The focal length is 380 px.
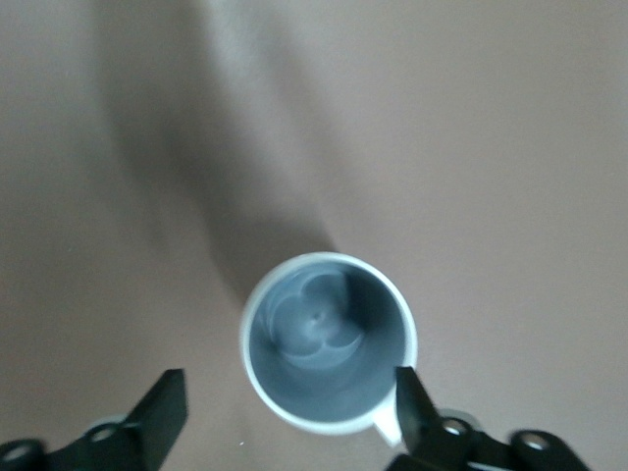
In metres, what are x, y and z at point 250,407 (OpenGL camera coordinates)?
(-0.045, -0.116, -0.258)

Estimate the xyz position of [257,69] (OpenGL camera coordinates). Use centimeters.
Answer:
(-4.3, 12.3, -27.7)

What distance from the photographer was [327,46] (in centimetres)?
28.0

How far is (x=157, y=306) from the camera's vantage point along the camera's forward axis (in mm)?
261

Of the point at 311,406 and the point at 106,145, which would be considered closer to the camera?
the point at 311,406

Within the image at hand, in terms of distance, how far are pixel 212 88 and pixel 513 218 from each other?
23.7cm

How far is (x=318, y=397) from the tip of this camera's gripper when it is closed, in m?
0.07

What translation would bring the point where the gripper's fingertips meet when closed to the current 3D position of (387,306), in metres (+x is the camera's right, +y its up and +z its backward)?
(0.057, 0.014, -0.086)

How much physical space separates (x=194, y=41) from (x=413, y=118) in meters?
0.17

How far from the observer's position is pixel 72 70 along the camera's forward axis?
271 mm

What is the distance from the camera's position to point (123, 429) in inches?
4.28

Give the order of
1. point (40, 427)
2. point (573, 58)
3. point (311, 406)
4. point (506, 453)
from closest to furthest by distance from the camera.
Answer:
point (506, 453), point (311, 406), point (40, 427), point (573, 58)

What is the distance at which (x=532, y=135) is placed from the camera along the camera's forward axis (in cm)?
27.9

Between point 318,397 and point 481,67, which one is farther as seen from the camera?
point 481,67

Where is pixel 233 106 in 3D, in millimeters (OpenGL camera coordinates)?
(-60, 94, -273)

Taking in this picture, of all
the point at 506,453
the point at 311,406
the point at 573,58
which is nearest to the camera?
the point at 506,453

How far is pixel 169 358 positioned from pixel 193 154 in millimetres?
143

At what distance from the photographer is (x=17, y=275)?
0.26 meters

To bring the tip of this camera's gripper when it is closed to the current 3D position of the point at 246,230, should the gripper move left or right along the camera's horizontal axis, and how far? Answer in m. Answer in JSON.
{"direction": "left", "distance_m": 0.038}

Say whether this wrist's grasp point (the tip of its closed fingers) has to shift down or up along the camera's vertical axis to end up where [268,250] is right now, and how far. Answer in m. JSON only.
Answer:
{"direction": "up", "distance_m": 0.050}

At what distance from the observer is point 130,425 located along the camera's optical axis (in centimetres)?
11.3

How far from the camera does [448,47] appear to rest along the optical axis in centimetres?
28.3

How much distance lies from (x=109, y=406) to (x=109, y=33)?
0.867ft

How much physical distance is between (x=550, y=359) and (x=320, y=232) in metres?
0.19

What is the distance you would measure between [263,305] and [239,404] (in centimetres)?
7.1

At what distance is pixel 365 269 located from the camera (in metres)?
0.26
